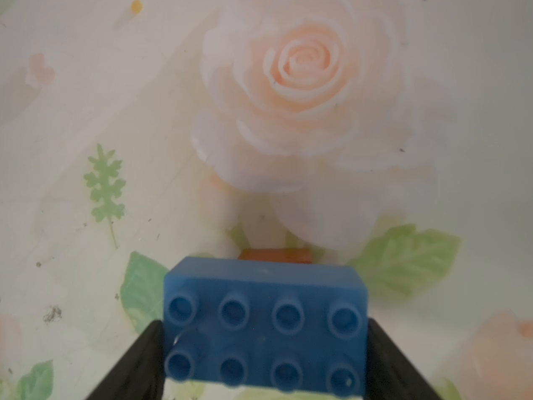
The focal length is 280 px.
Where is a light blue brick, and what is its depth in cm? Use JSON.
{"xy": [267, 324], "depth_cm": 8.5}
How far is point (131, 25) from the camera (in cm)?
14.2
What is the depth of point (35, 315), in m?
0.15
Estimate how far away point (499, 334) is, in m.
0.12
